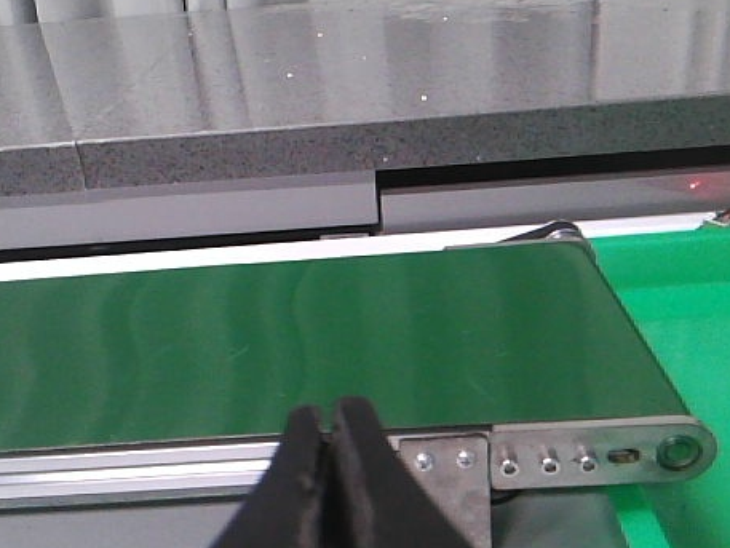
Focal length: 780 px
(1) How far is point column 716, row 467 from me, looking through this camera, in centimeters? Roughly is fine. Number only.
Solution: 37
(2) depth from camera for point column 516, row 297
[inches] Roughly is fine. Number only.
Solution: 15
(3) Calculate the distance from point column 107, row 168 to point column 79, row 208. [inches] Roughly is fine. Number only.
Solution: 2
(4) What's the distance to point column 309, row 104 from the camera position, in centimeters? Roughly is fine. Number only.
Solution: 62
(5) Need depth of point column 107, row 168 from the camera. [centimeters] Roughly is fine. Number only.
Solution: 58
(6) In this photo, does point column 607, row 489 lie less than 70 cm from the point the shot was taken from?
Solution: yes
